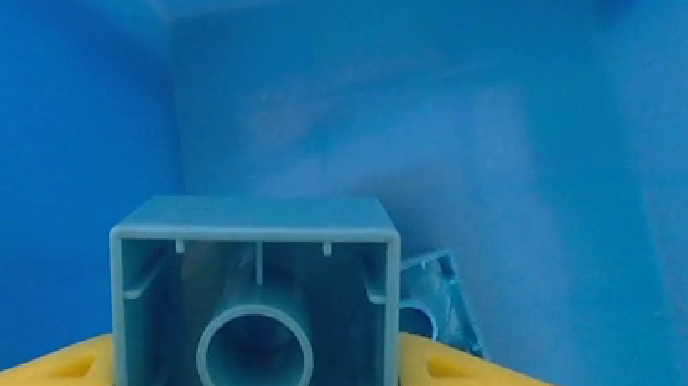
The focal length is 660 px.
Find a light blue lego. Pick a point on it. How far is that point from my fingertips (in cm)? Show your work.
Where the fingertips would meet: at (266, 367), depth ≈ 9.3 cm
Light blue lego: at (259, 302), depth ≈ 7.5 cm
Ahead = object depth − fingertip depth = 7.5 − 9.3 = -1.8 cm
Right of the fingertips ≈ -0.1 cm
Down from the fingertips ≈ -1.4 cm
Straight-line distance = √(ahead² + right² + down²) = √((-1.8)² + (-0.1)² + (-1.4)²) = 2.3 cm
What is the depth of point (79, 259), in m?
0.13
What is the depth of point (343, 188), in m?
0.19
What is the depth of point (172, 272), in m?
0.08
